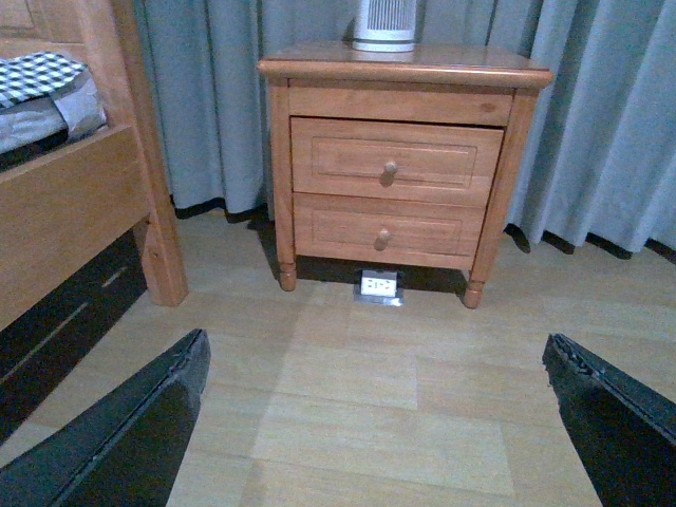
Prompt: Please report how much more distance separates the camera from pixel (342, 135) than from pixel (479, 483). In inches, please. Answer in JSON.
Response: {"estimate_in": 6.7}

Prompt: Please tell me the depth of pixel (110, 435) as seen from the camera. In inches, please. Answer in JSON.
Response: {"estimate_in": 2.6}

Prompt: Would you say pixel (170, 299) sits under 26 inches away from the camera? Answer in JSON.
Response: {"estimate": false}

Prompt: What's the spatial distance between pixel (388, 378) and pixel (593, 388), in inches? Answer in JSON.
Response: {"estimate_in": 27.7}

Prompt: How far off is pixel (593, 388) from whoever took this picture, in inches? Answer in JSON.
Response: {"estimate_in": 3.3}

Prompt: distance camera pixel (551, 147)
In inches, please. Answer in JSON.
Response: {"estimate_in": 38.7}

